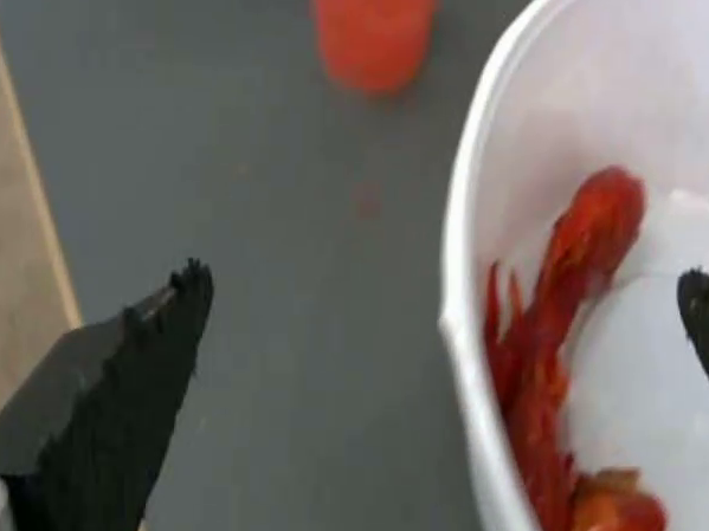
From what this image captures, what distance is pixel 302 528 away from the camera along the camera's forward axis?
20.7cm

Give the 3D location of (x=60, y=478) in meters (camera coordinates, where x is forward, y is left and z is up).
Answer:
(0.076, 0.038, -0.021)

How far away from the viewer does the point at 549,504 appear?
183mm

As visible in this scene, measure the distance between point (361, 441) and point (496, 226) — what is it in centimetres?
8.3

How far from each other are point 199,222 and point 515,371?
0.143 m

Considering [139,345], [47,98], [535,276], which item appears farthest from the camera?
[47,98]

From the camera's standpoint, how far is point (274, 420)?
0.223 meters

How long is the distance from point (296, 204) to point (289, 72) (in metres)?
0.060

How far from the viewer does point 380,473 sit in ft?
0.706

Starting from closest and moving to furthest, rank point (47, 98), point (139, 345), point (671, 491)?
point (139, 345), point (671, 491), point (47, 98)

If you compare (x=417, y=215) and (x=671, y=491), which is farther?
(x=417, y=215)

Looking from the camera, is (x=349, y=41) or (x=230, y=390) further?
(x=349, y=41)

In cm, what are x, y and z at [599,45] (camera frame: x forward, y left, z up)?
(21.3, -9.3, 6.3)

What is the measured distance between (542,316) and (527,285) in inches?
0.99

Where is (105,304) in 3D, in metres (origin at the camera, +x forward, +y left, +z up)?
(0.241, 0.100, -0.012)

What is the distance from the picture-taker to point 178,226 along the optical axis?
0.843 ft

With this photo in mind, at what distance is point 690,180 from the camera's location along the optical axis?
0.255 meters

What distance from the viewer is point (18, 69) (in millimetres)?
290

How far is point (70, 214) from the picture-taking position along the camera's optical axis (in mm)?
258

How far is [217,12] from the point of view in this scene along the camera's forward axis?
0.308m

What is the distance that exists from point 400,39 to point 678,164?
0.443 feet

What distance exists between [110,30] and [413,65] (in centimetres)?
15.3

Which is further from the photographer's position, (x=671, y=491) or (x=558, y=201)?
(x=558, y=201)
